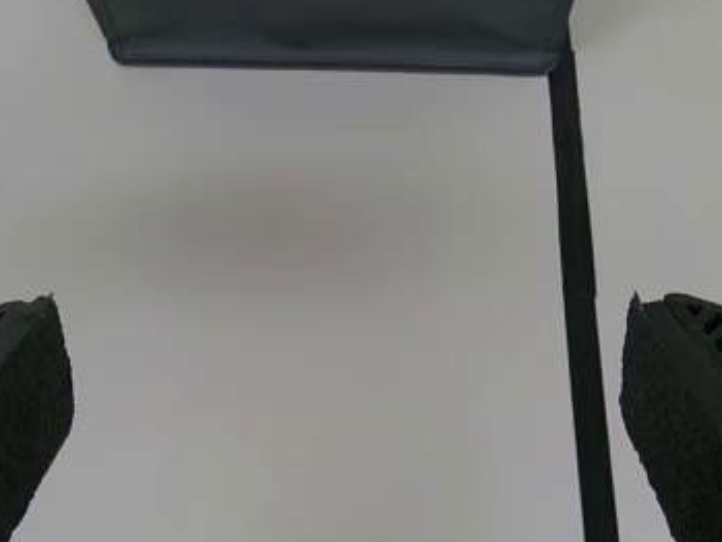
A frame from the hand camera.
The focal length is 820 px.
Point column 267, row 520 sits 17 inches from the camera.
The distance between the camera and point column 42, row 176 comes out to 20 inches.
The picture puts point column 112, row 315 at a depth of 18 inches.
